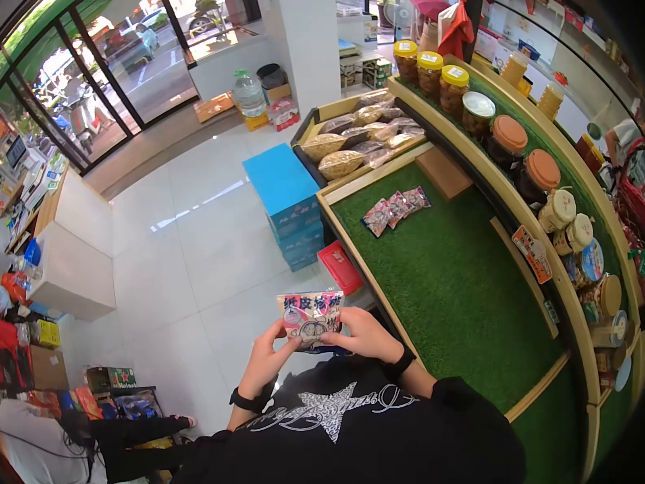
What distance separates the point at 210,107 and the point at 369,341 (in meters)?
3.099

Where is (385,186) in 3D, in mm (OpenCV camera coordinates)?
(260, -223, 969)

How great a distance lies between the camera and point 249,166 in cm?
106.3

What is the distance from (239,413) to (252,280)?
122.1cm

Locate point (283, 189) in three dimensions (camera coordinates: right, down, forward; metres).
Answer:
(-0.159, -0.217, 0.991)

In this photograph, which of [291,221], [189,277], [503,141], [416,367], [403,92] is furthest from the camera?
[189,277]

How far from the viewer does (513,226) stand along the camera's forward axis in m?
0.486

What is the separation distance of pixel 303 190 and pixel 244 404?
32.46 inches

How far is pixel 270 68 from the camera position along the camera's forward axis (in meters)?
1.722

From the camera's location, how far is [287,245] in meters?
1.179

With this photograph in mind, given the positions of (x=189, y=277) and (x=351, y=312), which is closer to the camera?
(x=351, y=312)

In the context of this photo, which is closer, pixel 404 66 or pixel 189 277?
pixel 404 66

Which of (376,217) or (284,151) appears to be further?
(284,151)

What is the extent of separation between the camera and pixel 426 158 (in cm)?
96.0

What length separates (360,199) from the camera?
3.189 ft

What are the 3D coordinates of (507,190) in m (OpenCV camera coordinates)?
(0.455, -0.120, 0.470)

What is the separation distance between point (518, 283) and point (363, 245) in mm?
721

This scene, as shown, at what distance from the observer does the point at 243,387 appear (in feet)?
1.087

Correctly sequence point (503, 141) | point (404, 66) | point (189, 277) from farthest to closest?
point (189, 277)
point (404, 66)
point (503, 141)

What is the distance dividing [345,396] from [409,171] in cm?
91.7

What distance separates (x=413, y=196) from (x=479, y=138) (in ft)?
1.339

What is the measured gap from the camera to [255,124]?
6.553 feet

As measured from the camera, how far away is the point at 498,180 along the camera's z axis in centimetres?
48.2
